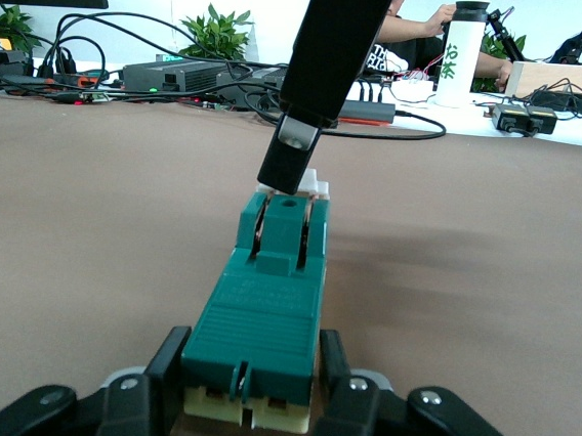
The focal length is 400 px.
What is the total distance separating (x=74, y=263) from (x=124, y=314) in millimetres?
61

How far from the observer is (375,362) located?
17.2 centimetres

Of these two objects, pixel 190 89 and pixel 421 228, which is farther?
pixel 190 89

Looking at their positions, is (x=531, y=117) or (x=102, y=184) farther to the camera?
(x=531, y=117)

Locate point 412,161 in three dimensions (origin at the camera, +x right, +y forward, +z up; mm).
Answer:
(137, 448, 64)

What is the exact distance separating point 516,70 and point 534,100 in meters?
0.197

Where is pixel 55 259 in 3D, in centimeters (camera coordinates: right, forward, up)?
(-13.7, 22.9, -2.4)

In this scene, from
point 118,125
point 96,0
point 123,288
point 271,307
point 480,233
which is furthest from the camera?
point 96,0

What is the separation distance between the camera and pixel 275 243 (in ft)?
0.603

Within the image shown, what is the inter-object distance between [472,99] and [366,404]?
1.068 m

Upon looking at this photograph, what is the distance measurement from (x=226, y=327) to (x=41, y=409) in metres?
0.060

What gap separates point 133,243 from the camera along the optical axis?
25.1 cm

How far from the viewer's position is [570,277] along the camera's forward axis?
243 mm

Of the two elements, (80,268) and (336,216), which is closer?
(80,268)

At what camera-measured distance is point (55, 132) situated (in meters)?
0.474

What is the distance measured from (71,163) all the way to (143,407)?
0.344 metres

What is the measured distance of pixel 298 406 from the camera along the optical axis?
13.0cm

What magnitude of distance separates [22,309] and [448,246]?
253 millimetres

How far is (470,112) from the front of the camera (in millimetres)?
843

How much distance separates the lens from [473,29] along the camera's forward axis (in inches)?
32.35

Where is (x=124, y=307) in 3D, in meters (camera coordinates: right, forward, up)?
(-0.082, 0.195, -0.044)

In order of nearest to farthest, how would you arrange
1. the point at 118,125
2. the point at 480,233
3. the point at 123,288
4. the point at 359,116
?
1. the point at 123,288
2. the point at 480,233
3. the point at 118,125
4. the point at 359,116

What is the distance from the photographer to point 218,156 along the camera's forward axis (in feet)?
1.388
